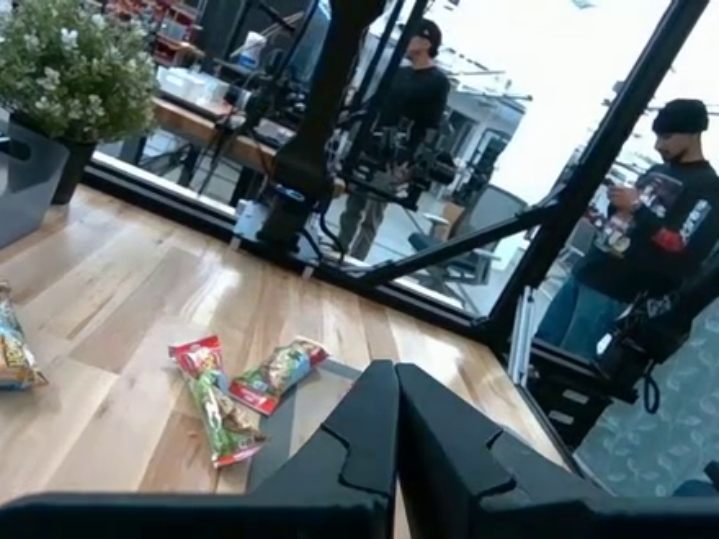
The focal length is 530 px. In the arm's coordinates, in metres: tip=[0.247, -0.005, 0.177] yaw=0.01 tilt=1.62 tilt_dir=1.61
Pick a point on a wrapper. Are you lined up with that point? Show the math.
Wrapper: pixel (7, 366)
Spot straight below the gripper: below the picture
Gap right in the picture ≈ -0.172 m
Gap up in the picture ≈ 0.193 m
Picture right, in the arm's axes = (cos(yaw), sin(yaw)) = (cos(0.01), sin(0.01)) = (1.000, 0.010)
Picture up, in the arm's axes = (-sin(yaw), cos(yaw)) = (-0.010, 1.000)
Move = gap right · picture right + gap up · picture up = -0.172 · (1.000, 0.010) + 0.193 · (-0.010, 1.000) = (-0.174, 0.191) m
Target = tip + move = (0.247, -0.005) + (-0.174, 0.191) = (0.073, 0.186) m
Length of the move = √((-0.174)² + 0.191²) = 0.258 m
Lined up (within 0.02 m)? 0.258 ≥ 0.02, so no
